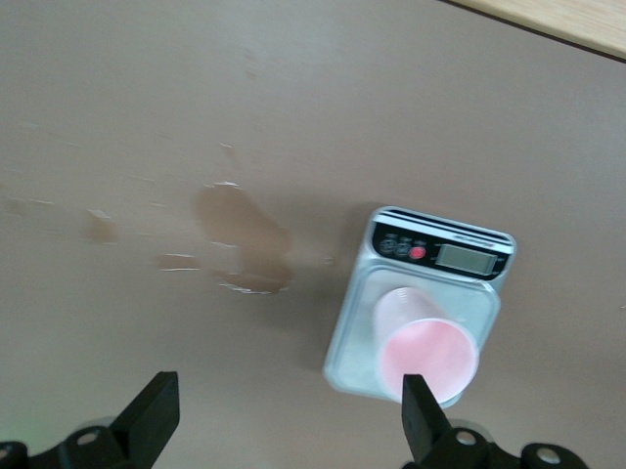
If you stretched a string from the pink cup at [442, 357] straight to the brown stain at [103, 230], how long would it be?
approx 13 inches
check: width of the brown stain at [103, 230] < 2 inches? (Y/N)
Y
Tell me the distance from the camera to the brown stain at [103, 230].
Estimated at 15 inches.
